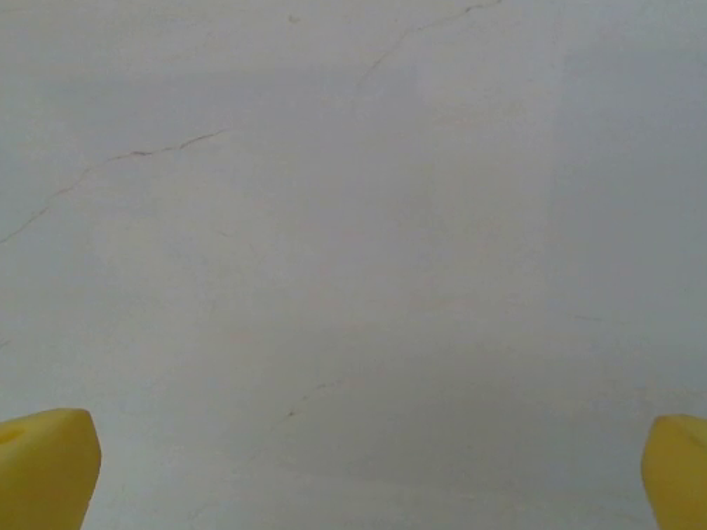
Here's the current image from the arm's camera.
What's the camera's distance to point (162, 243), in centimetres?
The estimated depth of point (162, 243) from the camera is 23.0 centimetres.
Compare the depth of point (570, 278) and point (523, 124). Which is farther?
Between point (570, 278) and point (523, 124), the object deeper in the scene is point (523, 124).
how far past point (539, 494) is point (7, 101), depth-wise
Use centimetres.
Point (7, 101) is farther from the camera than point (539, 494) by 18.0 centimetres.
Compute the norm of the vector from point (523, 124) to point (570, 278). Use centimetres.
The distance from point (523, 124) to point (570, 278) is 8.0 centimetres.
From where this photo was taken, how far away is point (438, 66), in centimetres?
The distance between the lens and point (438, 66) is 26.4 centimetres.
please estimate depth for point (580, 98)
Use centimetres.
The distance between the lens and point (580, 98) is 23.1 centimetres.
